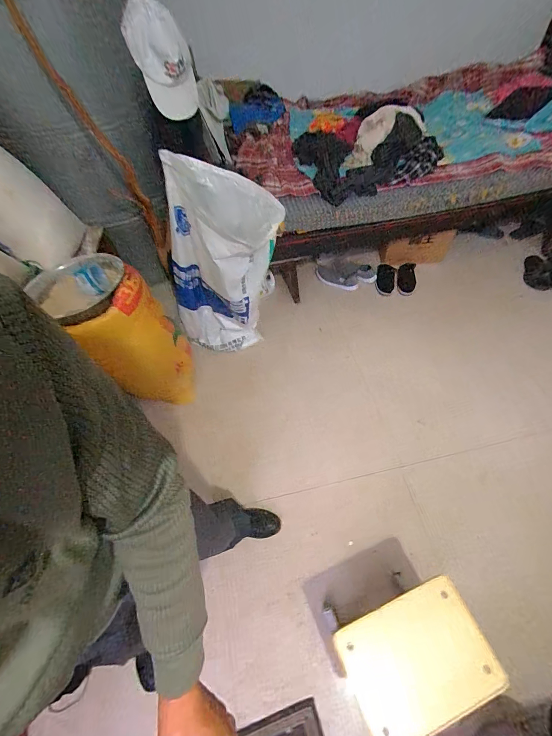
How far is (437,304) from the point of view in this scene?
210.4 cm

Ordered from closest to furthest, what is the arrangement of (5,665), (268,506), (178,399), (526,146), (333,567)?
(5,665)
(333,567)
(268,506)
(178,399)
(526,146)

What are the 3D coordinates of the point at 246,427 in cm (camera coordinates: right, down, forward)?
(-14.8, 30.4, 168.4)

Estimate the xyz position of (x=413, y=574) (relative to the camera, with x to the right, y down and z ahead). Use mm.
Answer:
(485, 734, 1180)

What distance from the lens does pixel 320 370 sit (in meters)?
1.86

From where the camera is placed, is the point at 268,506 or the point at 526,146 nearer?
the point at 268,506

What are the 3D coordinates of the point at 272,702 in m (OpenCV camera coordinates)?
(-0.012, 1.067, 1.061)

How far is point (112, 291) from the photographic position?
125.1 cm

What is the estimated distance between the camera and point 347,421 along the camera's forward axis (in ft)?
5.49

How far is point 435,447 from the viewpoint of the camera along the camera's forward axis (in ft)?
4.96

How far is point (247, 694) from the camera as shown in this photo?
107.5 centimetres

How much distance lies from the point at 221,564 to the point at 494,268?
90.42 inches

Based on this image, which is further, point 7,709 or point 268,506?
point 268,506

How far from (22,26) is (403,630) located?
203.5cm

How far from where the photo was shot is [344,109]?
2.27 meters

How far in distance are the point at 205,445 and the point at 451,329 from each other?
62.18 inches

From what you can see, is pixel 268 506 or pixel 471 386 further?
pixel 471 386

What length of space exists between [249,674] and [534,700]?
90.1 cm

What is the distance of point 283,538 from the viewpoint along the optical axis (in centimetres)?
133.9

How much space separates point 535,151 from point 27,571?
8.503ft

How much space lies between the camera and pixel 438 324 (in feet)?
6.75

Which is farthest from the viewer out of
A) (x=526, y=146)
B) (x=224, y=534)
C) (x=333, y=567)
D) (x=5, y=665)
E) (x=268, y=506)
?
(x=526, y=146)

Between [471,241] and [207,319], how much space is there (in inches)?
69.07
